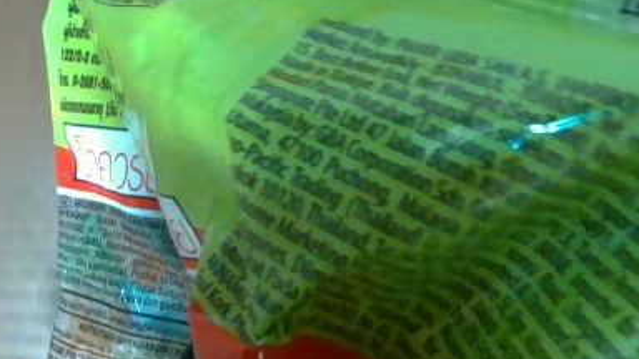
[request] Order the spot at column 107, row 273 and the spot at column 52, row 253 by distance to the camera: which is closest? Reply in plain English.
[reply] That's the spot at column 107, row 273.
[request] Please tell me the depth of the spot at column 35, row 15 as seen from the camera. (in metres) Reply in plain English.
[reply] It's about 0.139 m away.
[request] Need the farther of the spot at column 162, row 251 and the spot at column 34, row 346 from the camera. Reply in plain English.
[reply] The spot at column 34, row 346 is the more distant one.
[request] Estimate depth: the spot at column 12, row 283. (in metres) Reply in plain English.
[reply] 0.152 m from the camera.
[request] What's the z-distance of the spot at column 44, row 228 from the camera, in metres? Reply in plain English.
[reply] 0.149 m, roughly.
